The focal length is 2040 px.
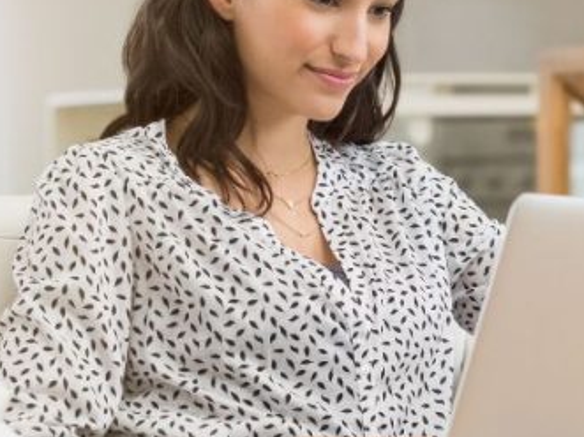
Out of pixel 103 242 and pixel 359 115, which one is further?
pixel 359 115

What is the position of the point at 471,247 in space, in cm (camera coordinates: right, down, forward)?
(19, 3, 210)

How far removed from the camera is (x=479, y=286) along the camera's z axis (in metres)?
2.13

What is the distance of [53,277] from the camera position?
1776 millimetres

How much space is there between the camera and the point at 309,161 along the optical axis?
2.04 meters

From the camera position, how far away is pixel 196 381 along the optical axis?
6.00 feet

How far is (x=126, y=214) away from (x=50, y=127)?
124 inches

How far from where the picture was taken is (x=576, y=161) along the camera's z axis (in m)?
3.77

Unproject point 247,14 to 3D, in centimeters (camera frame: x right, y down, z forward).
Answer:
(-4, -19, 193)

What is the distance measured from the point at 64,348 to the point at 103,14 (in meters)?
3.79

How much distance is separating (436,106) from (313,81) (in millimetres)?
2808

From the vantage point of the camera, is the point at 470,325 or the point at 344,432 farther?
the point at 470,325

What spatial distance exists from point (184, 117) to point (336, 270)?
0.21 meters

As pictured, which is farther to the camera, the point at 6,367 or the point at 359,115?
the point at 359,115

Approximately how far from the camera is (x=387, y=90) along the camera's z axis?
227 cm

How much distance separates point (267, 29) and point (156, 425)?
0.39m

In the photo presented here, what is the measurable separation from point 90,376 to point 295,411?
0.65 ft

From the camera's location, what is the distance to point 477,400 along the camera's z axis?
57.9 inches

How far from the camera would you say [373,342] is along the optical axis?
1.87 m

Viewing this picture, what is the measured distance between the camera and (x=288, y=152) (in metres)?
2.01

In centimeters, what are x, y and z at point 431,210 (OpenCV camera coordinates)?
(14, -1, 208)
